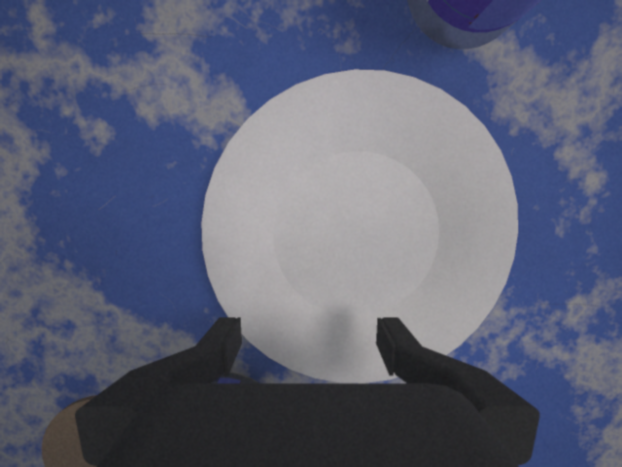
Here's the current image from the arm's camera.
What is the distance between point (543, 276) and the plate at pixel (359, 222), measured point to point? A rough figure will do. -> 129 millimetres
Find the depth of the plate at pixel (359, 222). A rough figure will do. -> 156 millimetres
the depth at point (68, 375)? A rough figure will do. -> 174 millimetres
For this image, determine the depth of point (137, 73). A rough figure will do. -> 147 millimetres
